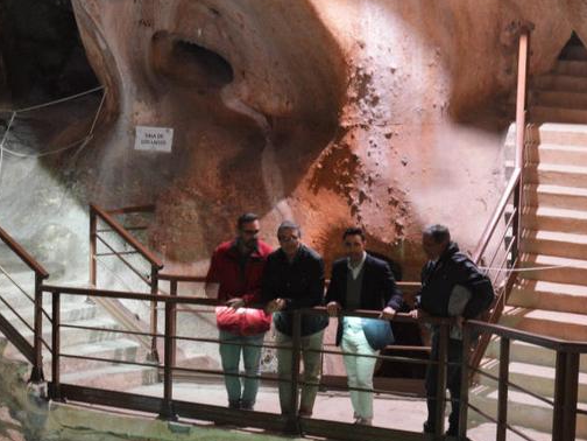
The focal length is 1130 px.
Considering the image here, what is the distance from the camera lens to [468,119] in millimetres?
11857

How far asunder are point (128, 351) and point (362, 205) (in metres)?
2.92

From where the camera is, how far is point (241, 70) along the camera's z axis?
1241cm

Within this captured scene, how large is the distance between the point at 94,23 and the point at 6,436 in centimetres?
560

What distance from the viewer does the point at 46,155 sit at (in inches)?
543

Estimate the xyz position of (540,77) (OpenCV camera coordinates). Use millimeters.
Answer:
(2555, -1477, 11926)

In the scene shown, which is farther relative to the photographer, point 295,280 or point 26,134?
point 26,134

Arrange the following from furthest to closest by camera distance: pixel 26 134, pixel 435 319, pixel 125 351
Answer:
pixel 26 134 → pixel 125 351 → pixel 435 319

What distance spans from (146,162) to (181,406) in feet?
15.7

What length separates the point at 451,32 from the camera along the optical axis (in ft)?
38.0

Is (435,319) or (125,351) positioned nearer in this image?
(435,319)

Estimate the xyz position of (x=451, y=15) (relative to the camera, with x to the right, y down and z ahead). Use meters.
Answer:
(1.59, -2.07, 11.57)

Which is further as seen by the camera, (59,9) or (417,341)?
(59,9)

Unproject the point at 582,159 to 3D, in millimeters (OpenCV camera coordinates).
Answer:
(2743, -580, 10967)

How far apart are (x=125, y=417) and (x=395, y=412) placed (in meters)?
2.10

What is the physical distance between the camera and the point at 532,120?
37.7 ft

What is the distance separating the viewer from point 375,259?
7.80m

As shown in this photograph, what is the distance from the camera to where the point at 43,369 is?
31.3ft

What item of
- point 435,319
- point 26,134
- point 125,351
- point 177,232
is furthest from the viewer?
point 26,134

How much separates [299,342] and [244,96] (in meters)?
5.11

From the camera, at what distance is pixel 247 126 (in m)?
12.7

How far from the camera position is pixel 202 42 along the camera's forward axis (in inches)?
500

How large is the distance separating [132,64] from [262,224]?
8.36ft
